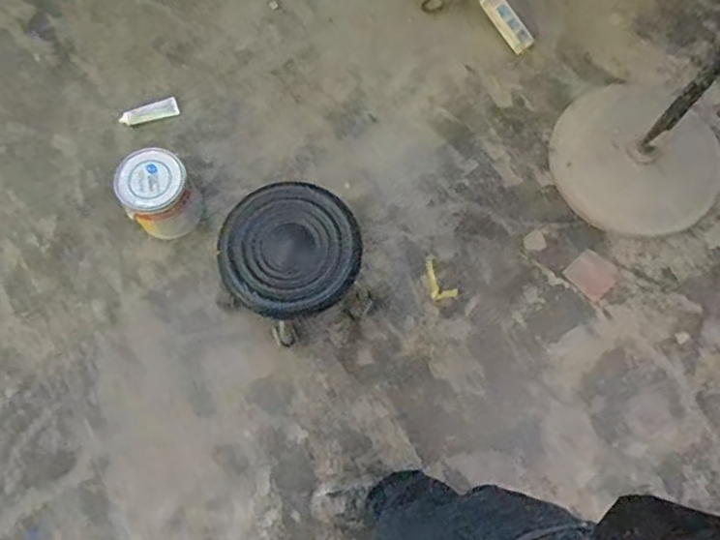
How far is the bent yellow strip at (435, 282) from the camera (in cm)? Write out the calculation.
Endpoints: (431, 257), (440, 301)
Physical size ≈ 10.7 cm
Size in the image = √((440 − 431)² + (301 − 257)²) = 45 px
Focal length ≈ 610 px
Distance from the camera = focal length × physical size ÷ size in the image = 610 × 10.7 ÷ 45 = 145.0 cm
